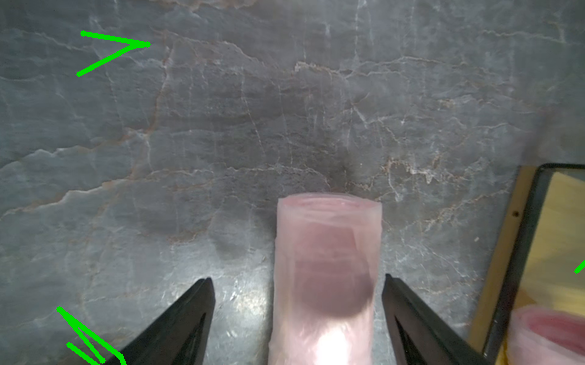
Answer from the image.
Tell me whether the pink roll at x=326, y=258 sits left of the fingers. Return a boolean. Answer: False
